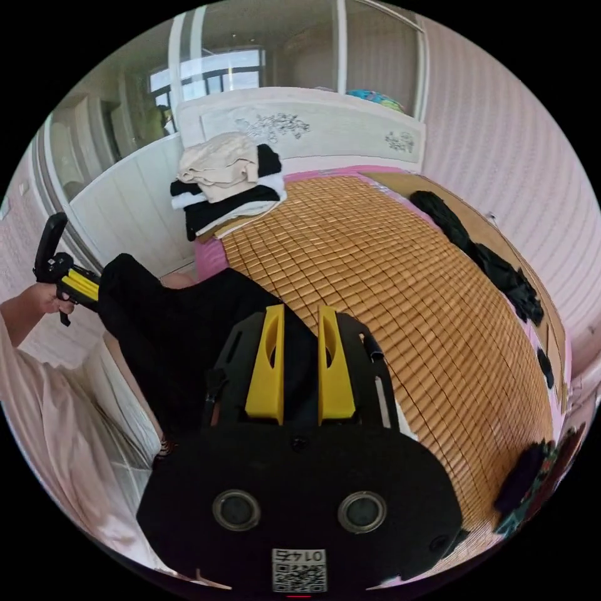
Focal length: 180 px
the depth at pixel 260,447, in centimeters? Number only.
4.3
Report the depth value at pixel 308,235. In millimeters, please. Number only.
559
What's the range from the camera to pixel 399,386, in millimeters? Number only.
304
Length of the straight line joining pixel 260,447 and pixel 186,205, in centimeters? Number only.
60.3
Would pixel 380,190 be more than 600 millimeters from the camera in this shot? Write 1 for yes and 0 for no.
1
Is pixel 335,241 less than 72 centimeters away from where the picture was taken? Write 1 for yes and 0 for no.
1
